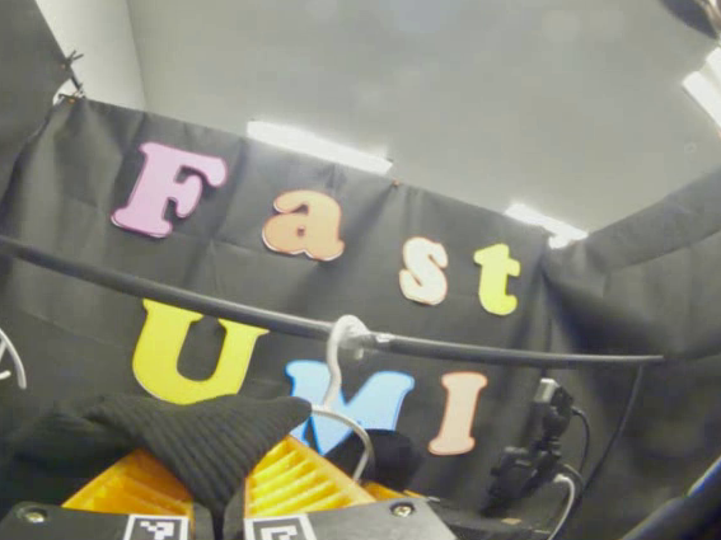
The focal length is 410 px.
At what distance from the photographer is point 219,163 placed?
1218 mm

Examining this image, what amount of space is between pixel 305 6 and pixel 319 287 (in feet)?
7.904

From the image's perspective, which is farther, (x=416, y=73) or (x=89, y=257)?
(x=416, y=73)

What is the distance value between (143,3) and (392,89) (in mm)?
2181

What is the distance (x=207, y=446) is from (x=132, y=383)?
908 millimetres

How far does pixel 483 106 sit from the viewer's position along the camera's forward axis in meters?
2.916

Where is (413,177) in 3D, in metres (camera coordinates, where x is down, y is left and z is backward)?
(-0.975, -0.548, -3.829)

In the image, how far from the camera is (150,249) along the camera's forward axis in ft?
3.364

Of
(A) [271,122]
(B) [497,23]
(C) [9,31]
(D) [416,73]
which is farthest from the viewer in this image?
(A) [271,122]

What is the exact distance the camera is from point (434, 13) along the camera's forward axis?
7.326 feet

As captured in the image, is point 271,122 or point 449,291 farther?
point 271,122

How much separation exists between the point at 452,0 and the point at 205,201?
7.572 feet

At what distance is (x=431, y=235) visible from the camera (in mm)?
1232

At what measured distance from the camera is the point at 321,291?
3.685 feet

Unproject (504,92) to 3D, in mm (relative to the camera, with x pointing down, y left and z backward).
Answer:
(-1432, -1232, -2751)

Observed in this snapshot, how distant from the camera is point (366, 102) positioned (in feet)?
10.092

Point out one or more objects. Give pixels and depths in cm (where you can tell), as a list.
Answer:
- rail [226, 306]: 34.5 cm
- white hanger hook [341, 356]
- black knitted garment [197, 438]: 10.0 cm

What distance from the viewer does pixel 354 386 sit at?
100.7 cm
